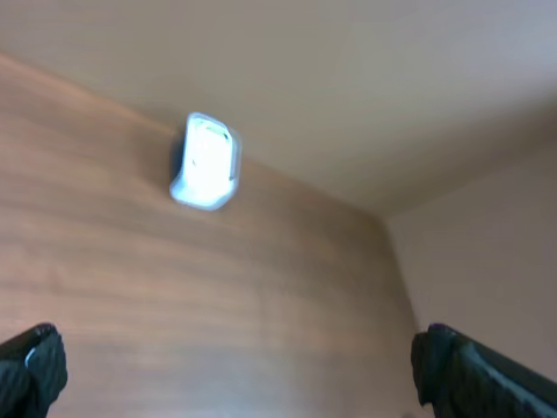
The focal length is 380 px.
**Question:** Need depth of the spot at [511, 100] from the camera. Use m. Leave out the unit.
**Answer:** 0.741

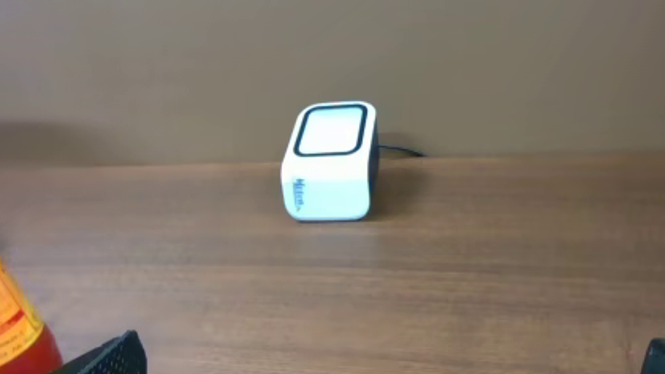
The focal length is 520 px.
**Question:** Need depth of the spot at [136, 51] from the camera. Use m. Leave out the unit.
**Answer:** 0.680

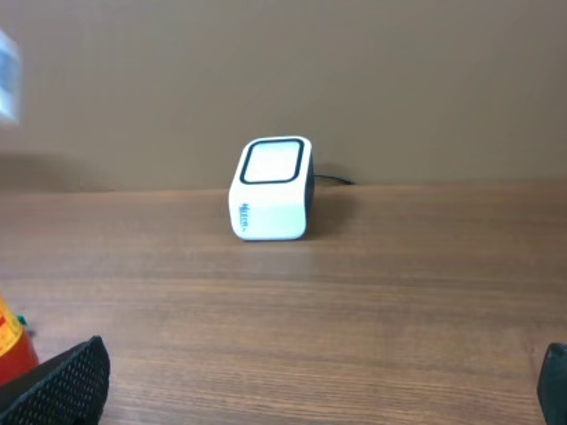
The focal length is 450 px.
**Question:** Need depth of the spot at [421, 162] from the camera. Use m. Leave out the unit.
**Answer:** 0.596

